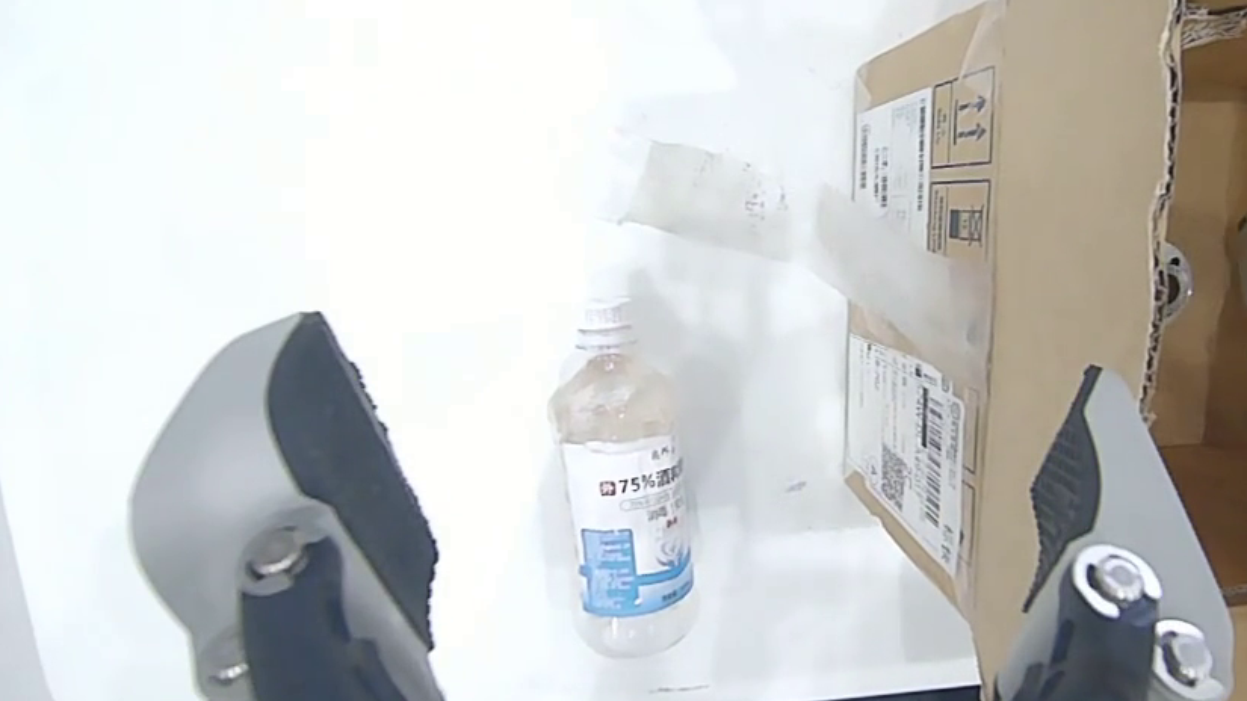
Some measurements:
the bottle located at 609,413, width
5.7cm
How far does the camera sit from the bottle located at 609,413?
35.1cm
What depth would a depth sensor at the camera report for the white label located at 623,490?
35.1cm
the white label located at 623,490 vs the bottle located at 609,413, which is bigger irl
The bottle
What's the grasp width for the white label located at 623,490?
5.6cm
What's the spatial distance between the white label located at 623,490 and the bottle located at 609,413?
3.8cm
